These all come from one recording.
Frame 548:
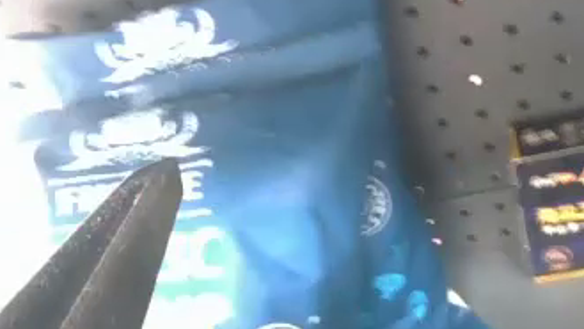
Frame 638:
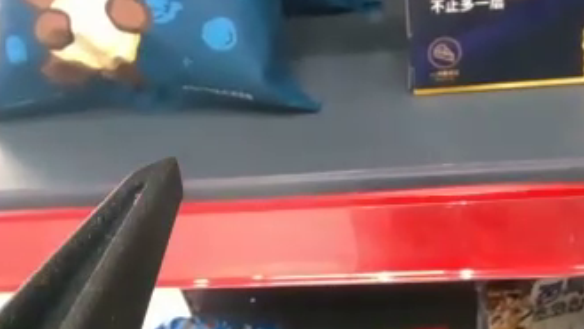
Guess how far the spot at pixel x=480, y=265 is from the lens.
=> roughly 25.3 centimeters
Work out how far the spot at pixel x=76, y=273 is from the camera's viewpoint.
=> roughly 9.3 centimeters
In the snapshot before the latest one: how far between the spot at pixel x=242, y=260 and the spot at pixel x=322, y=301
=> roughly 3.9 centimeters
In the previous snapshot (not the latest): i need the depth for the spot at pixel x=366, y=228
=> roughly 29.1 centimeters
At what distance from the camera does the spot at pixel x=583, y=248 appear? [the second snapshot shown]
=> roughly 24.2 centimeters
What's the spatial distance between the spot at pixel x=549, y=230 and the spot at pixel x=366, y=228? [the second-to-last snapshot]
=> roughly 13.6 centimeters
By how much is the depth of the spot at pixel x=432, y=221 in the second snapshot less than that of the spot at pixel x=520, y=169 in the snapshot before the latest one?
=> 7.4 centimeters
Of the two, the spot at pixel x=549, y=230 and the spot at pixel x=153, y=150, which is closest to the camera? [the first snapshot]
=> the spot at pixel x=153, y=150
